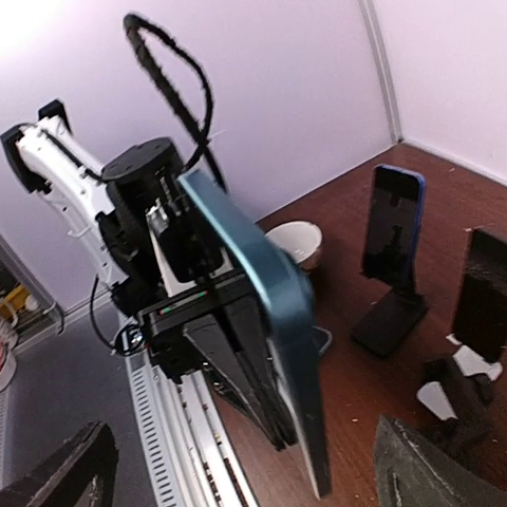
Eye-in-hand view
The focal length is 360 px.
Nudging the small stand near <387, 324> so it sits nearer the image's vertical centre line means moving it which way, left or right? left
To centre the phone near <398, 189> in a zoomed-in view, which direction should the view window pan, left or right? right
